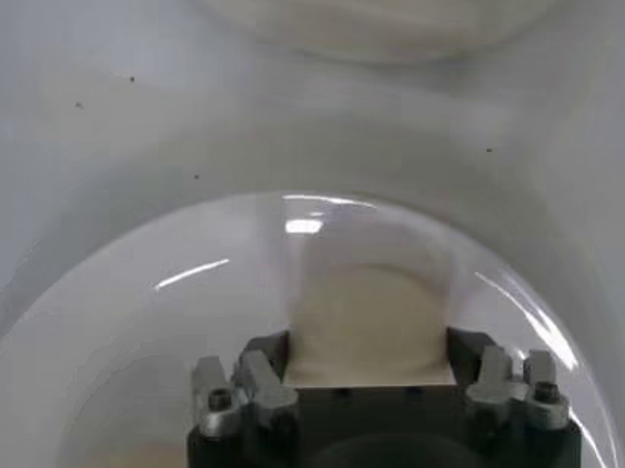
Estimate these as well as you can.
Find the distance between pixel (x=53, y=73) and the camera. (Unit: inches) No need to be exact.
11 in
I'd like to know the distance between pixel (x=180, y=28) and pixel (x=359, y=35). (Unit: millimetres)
96 mm
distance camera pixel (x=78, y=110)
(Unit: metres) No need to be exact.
0.27 m
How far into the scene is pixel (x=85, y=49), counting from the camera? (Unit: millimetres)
274 mm
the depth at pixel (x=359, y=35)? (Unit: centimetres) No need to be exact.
27 cm
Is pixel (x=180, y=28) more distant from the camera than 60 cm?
no
